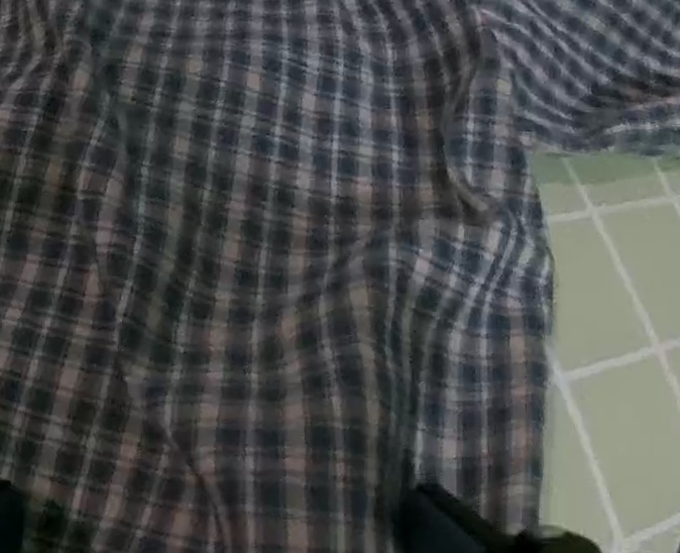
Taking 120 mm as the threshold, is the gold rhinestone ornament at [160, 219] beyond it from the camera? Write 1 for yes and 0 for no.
The camera can't see the gold rhinestone ornament from here.
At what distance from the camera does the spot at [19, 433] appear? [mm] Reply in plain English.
The camera is separated from the spot at [19, 433] by 142 mm.
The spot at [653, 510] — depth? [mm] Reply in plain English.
Looking through the camera, the spot at [653, 510] is about 178 mm away.
